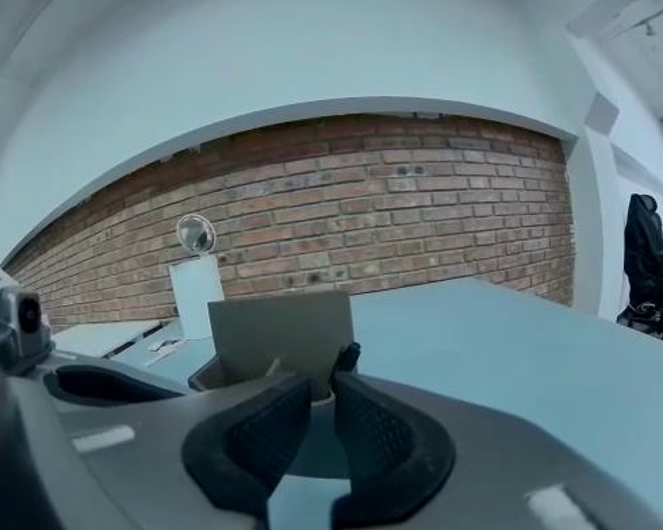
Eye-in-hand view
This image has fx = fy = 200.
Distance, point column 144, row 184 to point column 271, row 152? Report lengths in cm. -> 58.7
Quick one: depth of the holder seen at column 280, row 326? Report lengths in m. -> 0.187
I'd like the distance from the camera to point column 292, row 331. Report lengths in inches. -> 7.3
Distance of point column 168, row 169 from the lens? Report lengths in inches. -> 25.9
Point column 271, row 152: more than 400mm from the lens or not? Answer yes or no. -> yes
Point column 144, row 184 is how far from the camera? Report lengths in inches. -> 25.8
